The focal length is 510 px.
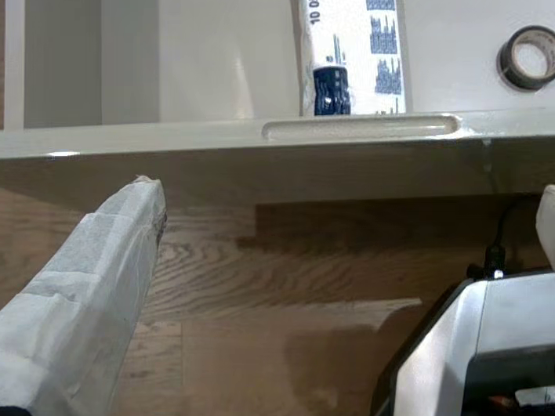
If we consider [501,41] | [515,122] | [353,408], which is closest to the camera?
[515,122]

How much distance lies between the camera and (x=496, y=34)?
0.52 metres

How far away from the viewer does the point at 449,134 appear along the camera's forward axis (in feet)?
0.98

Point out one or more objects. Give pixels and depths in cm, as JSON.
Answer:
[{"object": "wooden floor", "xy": [1, 233], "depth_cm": 91.4}]

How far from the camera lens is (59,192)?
42.4cm

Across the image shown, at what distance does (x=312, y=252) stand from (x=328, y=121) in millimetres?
593

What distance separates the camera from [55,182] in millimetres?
383

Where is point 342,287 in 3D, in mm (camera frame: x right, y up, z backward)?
(114, -136, -867)

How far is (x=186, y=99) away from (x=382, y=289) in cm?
50.2

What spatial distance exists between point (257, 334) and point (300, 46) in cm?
51.7

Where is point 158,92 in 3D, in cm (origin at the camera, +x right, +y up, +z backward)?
(-11.8, 11.7, -52.5)

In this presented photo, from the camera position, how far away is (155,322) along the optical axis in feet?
2.86

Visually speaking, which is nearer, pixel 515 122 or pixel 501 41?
pixel 515 122

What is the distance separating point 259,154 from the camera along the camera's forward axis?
1.055 feet

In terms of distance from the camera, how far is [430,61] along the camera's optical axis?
51.8 centimetres

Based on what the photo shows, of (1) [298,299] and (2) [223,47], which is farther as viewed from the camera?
(1) [298,299]

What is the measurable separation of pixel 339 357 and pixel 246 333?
0.16 meters

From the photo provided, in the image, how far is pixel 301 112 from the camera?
1.688ft
